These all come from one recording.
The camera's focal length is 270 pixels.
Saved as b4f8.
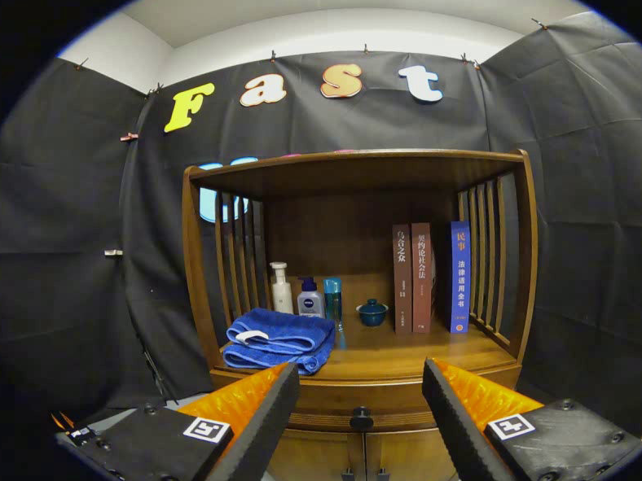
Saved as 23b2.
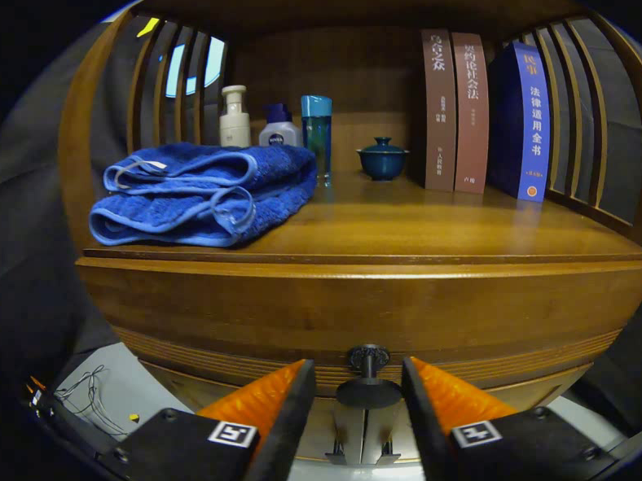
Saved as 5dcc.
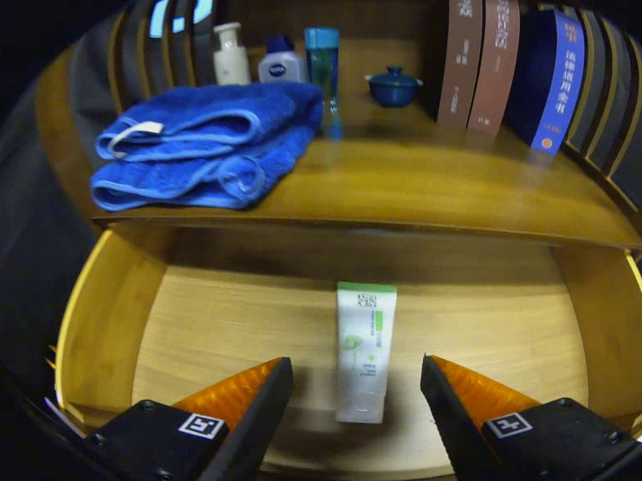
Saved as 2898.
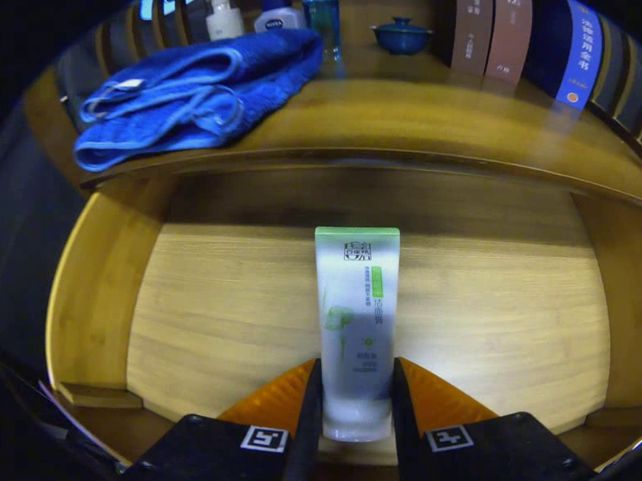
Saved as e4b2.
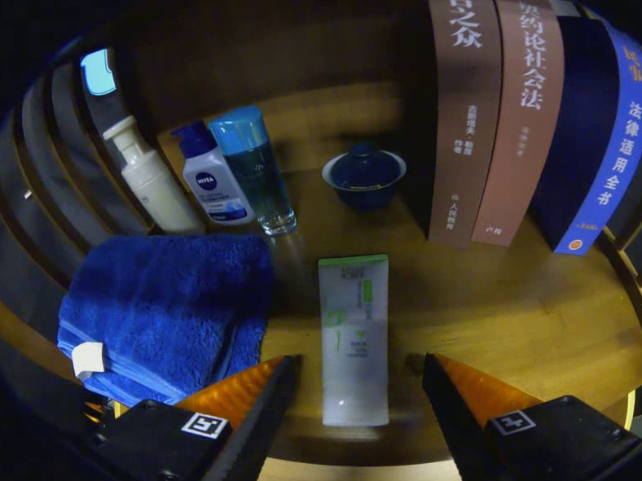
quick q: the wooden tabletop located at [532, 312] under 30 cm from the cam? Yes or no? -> yes
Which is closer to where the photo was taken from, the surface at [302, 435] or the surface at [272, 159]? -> Looks like the surface at [302, 435].
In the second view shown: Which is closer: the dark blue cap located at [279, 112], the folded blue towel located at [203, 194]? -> The folded blue towel is the nearer one.
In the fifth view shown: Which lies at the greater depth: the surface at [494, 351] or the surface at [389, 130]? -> I'd go with the surface at [389, 130].
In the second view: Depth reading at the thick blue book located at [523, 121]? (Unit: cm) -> It's about 21.9 cm away.
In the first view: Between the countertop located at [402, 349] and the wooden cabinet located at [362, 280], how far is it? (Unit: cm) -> 28.5 cm
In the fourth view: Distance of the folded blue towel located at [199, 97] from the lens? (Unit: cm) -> Its depth is about 11.5 cm.
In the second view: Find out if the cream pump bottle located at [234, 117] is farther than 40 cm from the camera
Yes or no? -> no
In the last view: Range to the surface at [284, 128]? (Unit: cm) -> Its depth is about 29.6 cm.
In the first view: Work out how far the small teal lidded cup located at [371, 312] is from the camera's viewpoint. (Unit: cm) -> Depth: 57.7 cm.
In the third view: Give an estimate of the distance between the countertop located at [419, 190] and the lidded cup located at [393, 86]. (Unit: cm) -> They're about 20.4 cm apart.
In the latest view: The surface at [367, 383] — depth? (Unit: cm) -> Around 12.9 cm.
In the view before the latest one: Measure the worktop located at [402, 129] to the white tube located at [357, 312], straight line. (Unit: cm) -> Approximately 10.6 cm.
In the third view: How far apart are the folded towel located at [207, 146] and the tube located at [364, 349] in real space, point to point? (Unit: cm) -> I get 20.9 cm.
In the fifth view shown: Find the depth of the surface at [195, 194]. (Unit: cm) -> About 25.5 cm from the camera.
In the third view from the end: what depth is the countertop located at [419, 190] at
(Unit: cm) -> The countertop located at [419, 190] sits about 16.4 cm away.
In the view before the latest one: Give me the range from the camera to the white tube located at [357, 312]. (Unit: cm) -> It's 11.8 cm away.
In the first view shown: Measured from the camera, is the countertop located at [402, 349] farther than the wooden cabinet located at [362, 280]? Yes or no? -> no
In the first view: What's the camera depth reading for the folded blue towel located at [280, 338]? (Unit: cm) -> That's 42.6 cm.
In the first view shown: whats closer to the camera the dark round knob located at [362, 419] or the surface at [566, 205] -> The dark round knob located at [362, 419], I think.
